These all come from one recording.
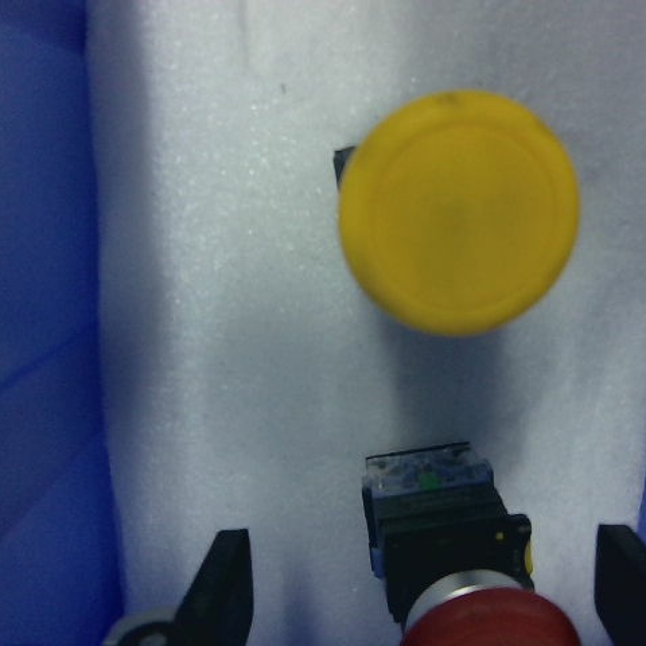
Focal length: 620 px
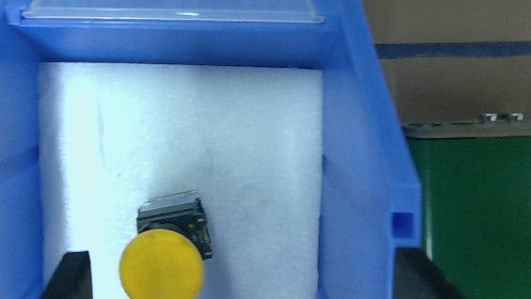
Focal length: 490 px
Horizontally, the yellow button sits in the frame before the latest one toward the right.
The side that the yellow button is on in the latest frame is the left.
